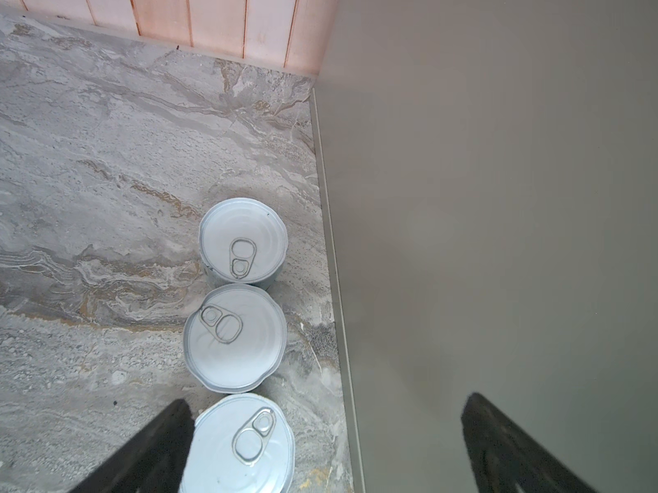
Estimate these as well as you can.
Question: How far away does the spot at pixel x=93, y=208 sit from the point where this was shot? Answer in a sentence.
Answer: The spot at pixel x=93, y=208 is at a depth of 0.264 m.

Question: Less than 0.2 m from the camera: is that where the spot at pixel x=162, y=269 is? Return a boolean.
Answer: False

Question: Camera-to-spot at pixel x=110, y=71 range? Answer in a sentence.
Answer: The camera is separated from the spot at pixel x=110, y=71 by 0.328 m.

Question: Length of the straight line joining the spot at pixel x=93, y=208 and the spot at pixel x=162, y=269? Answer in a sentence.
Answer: The real-world distance between the spot at pixel x=93, y=208 and the spot at pixel x=162, y=269 is approximately 0.086 m.

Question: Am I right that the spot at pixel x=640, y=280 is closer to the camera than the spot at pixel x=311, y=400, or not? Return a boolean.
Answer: True

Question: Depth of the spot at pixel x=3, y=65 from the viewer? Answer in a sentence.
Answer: The range from the camera to the spot at pixel x=3, y=65 is 0.291 m.

